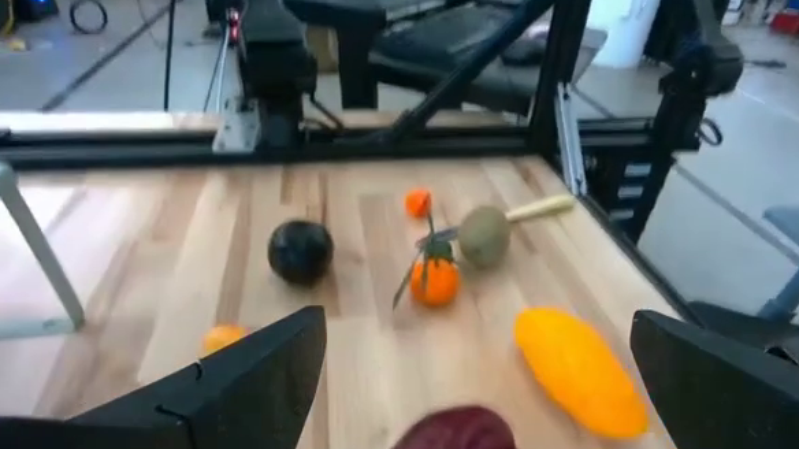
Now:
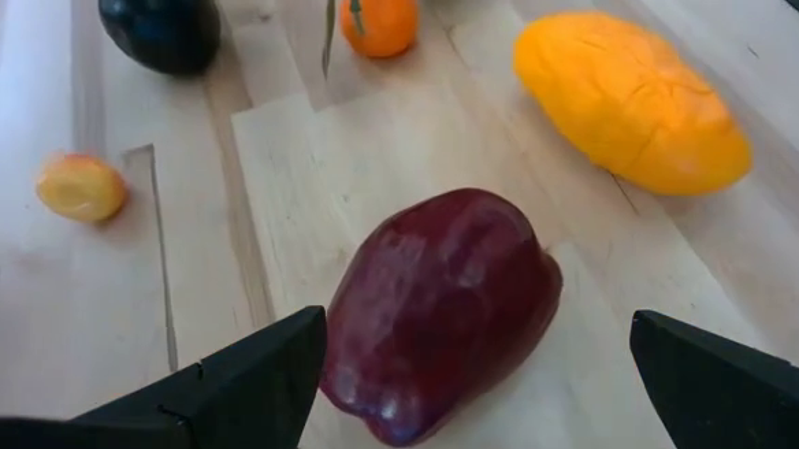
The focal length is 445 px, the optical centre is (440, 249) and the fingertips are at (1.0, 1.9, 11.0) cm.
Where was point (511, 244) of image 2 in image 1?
[500, 443]
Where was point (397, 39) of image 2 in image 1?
[443, 297]
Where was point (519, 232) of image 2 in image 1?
[506, 438]
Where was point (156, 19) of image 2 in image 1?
[298, 253]
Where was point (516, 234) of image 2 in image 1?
[504, 439]
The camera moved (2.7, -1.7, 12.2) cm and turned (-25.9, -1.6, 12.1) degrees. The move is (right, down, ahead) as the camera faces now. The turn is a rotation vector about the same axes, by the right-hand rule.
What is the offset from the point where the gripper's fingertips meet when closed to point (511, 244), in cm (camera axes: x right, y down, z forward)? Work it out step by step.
Match in image 1: (500, 443)
Lens distortion: small
With the camera's turn undone = (500, 443) rotated by (25.9, 1.6, -12.1) degrees = (524, 216)
Shift in y = 216 - 244 = -28 px
Pixels from centre = 216 - 249 = -33 px
Depth = (focal length × move down - pixels from centre × move ahead) / shift = (445 × (-1.7) - (-33) × 12.2) / (-28) = (-756.5 - (-402.6)) / (-28) = -353.9 / (-28) = 12.6 cm
Right of the camera = (x - centre x) × depth / focal length = (511 - 440) × 12.6 / 445 = 2.0 cm
Down from the camera = (y - centre y) × depth / focal length = (244 - 249) × 12.6 / 445 = -0.1 cm
From the fingertips = (right, down, depth) - fingertips = (2.0, -0.1, 12.6) - (1.0, 1.9, 11.0) = (1.0, -2.0, 1.6) cm
Between the fingers? no
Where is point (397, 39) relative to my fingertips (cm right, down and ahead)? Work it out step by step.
Match in image 1: (443, 297)
Lens distortion: small
With the camera's turn undone = (443, 297) rotated by (25.9, 1.6, -12.1) degrees = (444, 88)
Shift in y = 88 - 39 = 49 px
Pixels from centre = 88 - 249 = -161 px
Depth = (focal length × move down - pixels from centre × move ahead) / shift = (445 × (-1.7) - (-161) × 12.2) / 49 = (-756.5 - (-1964.2)) / 49 = 1207.7 / 49 = 24.6 cm
Right of the camera = (x - centre x) × depth / focal length = (397 - 440) × 24.6 / 445 = -2.4 cm
Down from the camera = (y - centre y) × depth / focal length = (39 - 249) × 24.6 / 445 = -11.6 cm
From the fingertips = (right, down, depth) - fingertips = (-2.4, -11.6, 24.6) - (1.0, 1.9, 11.0) = (-3.4, -13.5, 13.6) cm
Between the fingers? no
